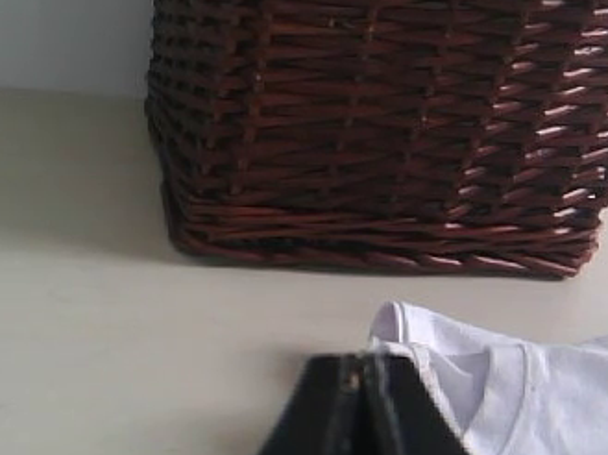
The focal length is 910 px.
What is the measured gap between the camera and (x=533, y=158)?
521 millimetres

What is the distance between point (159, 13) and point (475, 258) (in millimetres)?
269

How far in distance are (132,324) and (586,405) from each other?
22.4cm

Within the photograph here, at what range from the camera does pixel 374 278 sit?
538 millimetres

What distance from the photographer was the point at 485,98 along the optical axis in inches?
19.25

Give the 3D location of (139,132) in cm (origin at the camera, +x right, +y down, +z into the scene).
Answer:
(-11.6, -6.7, 64.6)

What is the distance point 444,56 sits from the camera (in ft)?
1.540

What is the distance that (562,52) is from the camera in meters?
0.481

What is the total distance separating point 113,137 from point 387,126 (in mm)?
224

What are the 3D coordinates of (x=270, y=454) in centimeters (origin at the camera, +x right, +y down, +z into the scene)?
(-0.3, 2.2, 9.1)

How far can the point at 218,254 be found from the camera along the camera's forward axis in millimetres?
515

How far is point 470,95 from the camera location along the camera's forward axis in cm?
48.6

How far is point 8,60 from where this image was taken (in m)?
0.653

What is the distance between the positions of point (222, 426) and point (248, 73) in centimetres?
17.4

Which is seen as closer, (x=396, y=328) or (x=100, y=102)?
(x=396, y=328)

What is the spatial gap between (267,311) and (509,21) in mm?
199

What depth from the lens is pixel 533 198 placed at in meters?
0.542

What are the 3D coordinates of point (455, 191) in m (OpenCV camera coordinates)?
(0.088, -0.021, 0.524)

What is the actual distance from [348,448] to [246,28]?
37.8 centimetres

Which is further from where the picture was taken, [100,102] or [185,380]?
[100,102]

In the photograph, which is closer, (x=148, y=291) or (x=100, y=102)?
(x=148, y=291)
